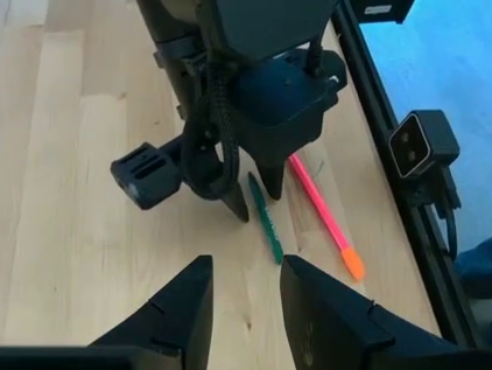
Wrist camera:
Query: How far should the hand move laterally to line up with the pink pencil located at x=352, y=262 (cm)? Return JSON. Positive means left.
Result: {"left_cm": -10.4}
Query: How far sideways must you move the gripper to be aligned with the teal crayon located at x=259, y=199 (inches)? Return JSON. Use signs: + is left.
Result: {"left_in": -1.2}
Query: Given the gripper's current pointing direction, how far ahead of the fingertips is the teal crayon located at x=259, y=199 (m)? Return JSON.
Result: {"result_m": 0.223}
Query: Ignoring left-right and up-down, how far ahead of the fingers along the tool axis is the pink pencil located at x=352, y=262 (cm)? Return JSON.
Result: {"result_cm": 18.0}
